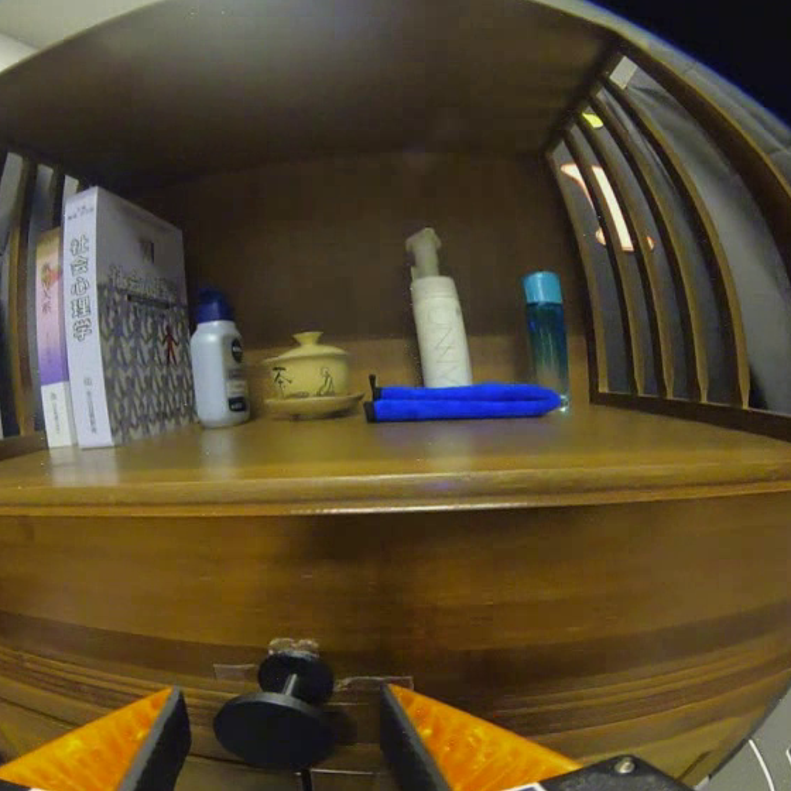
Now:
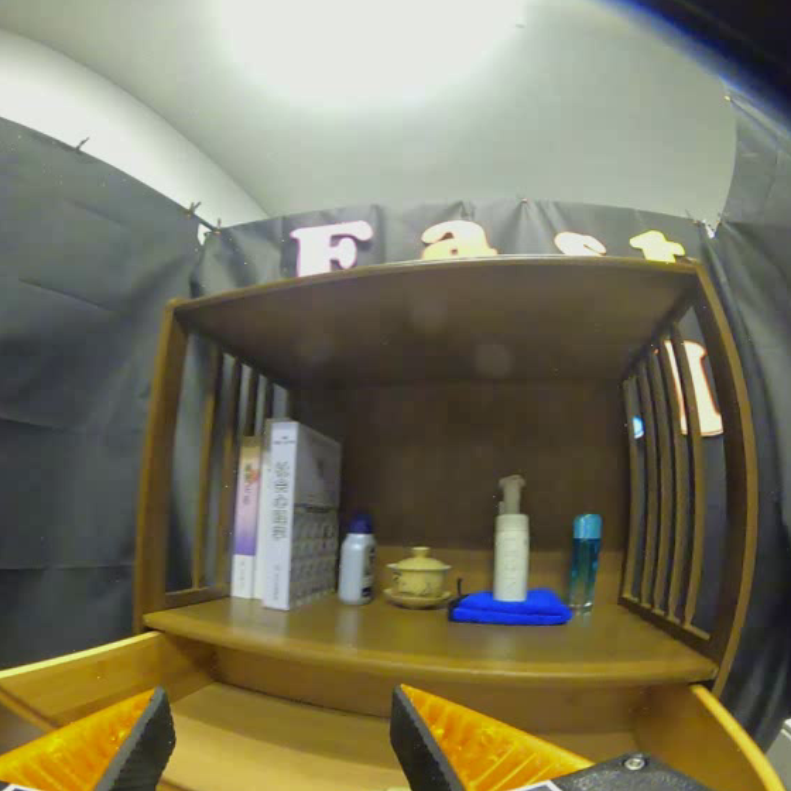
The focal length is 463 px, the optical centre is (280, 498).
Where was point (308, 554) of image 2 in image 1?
[140, 361]
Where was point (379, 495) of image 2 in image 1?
[240, 288]
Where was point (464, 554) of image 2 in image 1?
[372, 345]
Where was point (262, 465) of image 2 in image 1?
[61, 256]
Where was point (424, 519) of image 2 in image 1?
[309, 312]
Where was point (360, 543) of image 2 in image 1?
[215, 333]
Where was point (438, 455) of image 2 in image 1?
[313, 231]
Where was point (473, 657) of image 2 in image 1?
[443, 456]
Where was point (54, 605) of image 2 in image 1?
out of view
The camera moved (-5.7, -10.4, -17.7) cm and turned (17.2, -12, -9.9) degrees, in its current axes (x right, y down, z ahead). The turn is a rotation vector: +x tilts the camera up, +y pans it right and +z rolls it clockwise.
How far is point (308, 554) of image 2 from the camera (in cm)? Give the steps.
Same point in image 1: (140, 361)
Lens distortion: too large to triangulate
Estimated depth: about 56.1 cm
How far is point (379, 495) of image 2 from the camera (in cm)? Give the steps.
Same point in image 1: (240, 288)
Lens distortion: too large to triangulate
Estimated depth: about 68.5 cm
